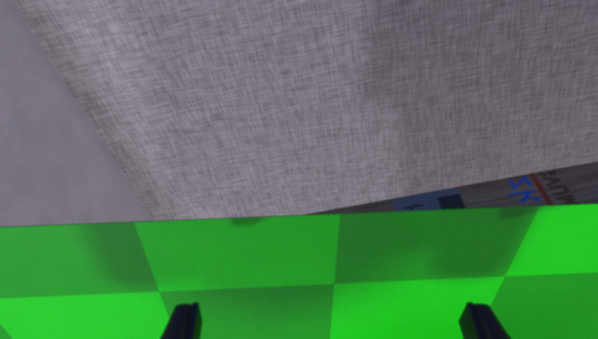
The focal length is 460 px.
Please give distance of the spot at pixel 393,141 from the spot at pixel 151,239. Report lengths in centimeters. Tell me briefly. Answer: Roughly 89.5 cm.
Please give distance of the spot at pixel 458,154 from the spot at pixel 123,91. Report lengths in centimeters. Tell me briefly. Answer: Roughly 71.0 cm.
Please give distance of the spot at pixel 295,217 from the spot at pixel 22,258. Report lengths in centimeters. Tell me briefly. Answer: Roughly 8.3 cm.
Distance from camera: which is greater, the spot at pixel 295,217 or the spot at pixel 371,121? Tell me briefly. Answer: Looks like the spot at pixel 371,121.
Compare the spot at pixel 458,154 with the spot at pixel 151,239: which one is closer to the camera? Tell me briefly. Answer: I'd say the spot at pixel 151,239.
